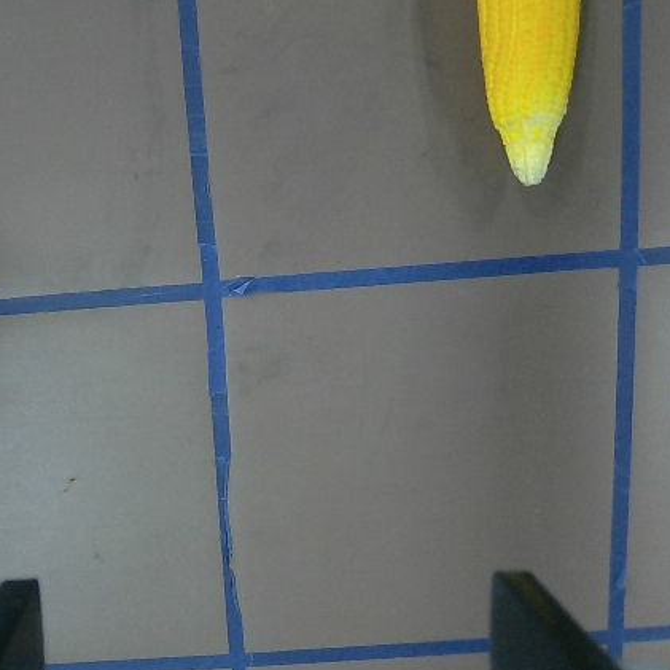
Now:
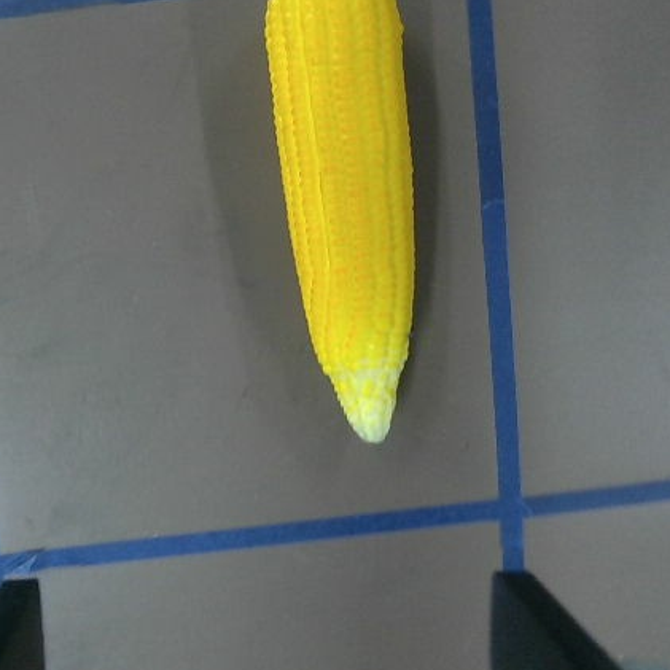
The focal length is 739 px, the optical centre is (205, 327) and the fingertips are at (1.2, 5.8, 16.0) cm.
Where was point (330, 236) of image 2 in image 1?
[520, 3]
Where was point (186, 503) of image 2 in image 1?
[371, 243]
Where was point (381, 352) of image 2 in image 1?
[550, 100]
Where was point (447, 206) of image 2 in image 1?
[597, 2]
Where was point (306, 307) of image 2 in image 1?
[487, 72]
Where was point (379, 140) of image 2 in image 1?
out of view
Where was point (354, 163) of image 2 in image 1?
out of view
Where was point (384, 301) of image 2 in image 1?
[556, 57]
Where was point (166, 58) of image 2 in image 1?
out of view
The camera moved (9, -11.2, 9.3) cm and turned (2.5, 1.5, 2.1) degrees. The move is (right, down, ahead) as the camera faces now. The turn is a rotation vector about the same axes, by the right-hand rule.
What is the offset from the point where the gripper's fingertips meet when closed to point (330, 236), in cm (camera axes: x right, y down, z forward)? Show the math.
In image 1: (520, 3)
Lens distortion: small
With the camera's turn undone = (520, 3) rotated by (-2.5, -1.5, -2.1) degrees = (481, 33)
Disparity in y = 33 − 236 = -203 px
Pixels from centre = 33 − 327 = -294 px
Depth = (focal length × move down − pixels from centre × move ahead) / disparity = (739 × (-11.2) − (-294) × 9.3) / (-203) = (-8276.8 − (-2734.2)) / (-203) = -5542.6 / (-203) = 27.3 cm
Right of the camera = (x − centre x) × depth / focal length = (330 − 205) × 27.3 / 739 = 4.6 cm
Down from the camera = (y − centre y) × depth / focal length = (236 − 327) × 27.3 / 739 = -3.4 cm
From the fingertips = (right, down, depth) − fingertips = (4.6, -3.4, 27.3) − (1.2, 5.8, 16.0) = (3.4, -9.2, 11.3) cm
Between the fingers? no
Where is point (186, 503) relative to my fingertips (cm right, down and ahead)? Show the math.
In image 1: (371, 243)
Lens distortion: small
With the camera's turn undone = (371, 243) rotated by (-2.5, -1.5, -2.1) degrees = (348, 270)
Disparity in y = 270 − 503 = -233 px
Pixels from centre = 270 − 327 = -57 px
Depth = (focal length × move down − pixels from centre × move ahead) / disparity = (739 × (-11.2) − (-57) × 9.3) / (-233) = (-8276.8 − (-530.1)) / (-233) = -7746.7 / (-233) = 33.2 cm
Right of the camera = (x − centre x) × depth / focal length = (186 − 205) × 33.2 / 739 = -0.9 cm
Down from the camera = (y − centre y) × depth / focal length = (503 − 327) × 33.2 / 739 = 7.9 cm
From the fingertips = (right, down, depth) − fingertips = (-0.9, 7.9, 33.2) − (1.2, 5.8, 16.0) = (-2.1, 2.1, 17.2) cm
Between the fingers? no
